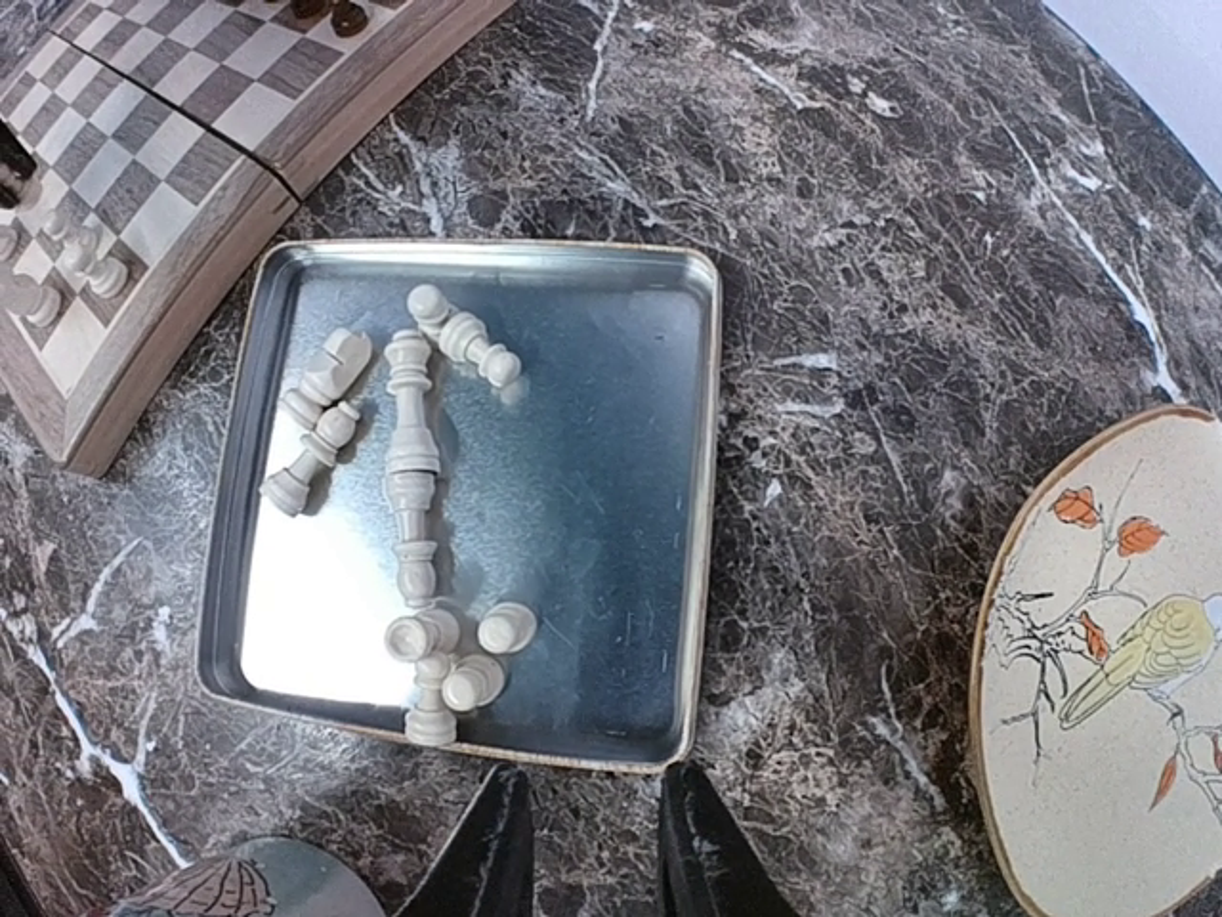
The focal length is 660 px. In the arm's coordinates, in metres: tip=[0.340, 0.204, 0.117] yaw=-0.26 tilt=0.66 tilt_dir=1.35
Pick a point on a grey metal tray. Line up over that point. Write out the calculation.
Grey metal tray: pixel (575, 495)
Going straight down, the gripper lands at: (606, 695)
Offset right in the picture ~ -0.010 m
Offset up in the picture ~ 0.064 m
Picture right, in the arm's axes = (cos(yaw), sin(yaw)) = (cos(-0.26), sin(-0.26)) = (0.966, -0.257)
Picture up, in the arm's axes = (-sin(yaw), cos(yaw)) = (0.257, 0.966)
Move = offset right * picture right + offset up * picture up = -0.010 * (0.966, -0.257) + 0.064 * (0.257, 0.966) = (0.007, 0.064) m
New position = tip + move = (0.340, 0.204) + (0.007, 0.064) = (0.347, 0.268) m
Length of the move = sqrt(0.007**2 + 0.064**2) = 0.064 m
Lined up before moving (within 0.02 m)? 0.064 >= 0.02, so no
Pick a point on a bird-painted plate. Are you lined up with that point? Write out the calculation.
Bird-painted plate: pixel (1096, 667)
Going straight down, the gripper lands at: (606, 695)
Offset right in the picture ~ 0.177 m
Offset up in the picture ~ -0.005 m, ignoring height (the point only appears above the landing spot because of the viewpoint)
Picture right, in the arm's axes = (cos(yaw), sin(yaw)) = (cos(-0.26), sin(-0.26)) = (0.966, -0.257)
Picture up, in the arm's axes = (-sin(yaw), cos(yaw)) = (0.257, 0.966)
Move = offset right * picture right + offset up * picture up = 0.177 * (0.966, -0.257) + (-0.005) * (0.257, 0.966) = (0.170, -0.050) m
New position = tip + move = (0.340, 0.204) + (0.170, -0.050) = (0.510, 0.154) m
Length of the move = sqrt(0.170**2 + (-0.050)**2) = 0.177 m
Lined up (within 0.02 m)? 0.177 >= 0.02, so no
